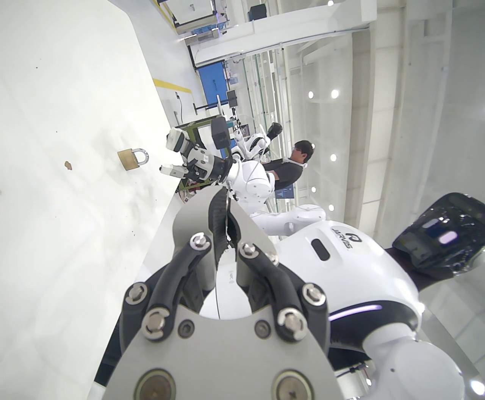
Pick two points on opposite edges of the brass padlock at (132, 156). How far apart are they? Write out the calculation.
True size ≈ 4.3 cm
Edge pixels: (131, 149), (136, 168)
Apparent size = sqrt((136 - 131)^2 + (168 - 149)^2) = 20 px
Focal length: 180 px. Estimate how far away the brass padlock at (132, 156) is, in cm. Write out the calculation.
Distance from the camera = focal length * true size / apparent size = 180 * 4.3 / 20 = 38.7 cm
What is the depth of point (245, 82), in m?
5.23
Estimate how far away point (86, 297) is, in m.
0.25
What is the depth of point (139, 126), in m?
0.52
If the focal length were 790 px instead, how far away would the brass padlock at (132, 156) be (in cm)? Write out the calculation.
Distance from the camera = focal length * true size / apparent size = 790 * 4.3 / 20 = 169.8 cm
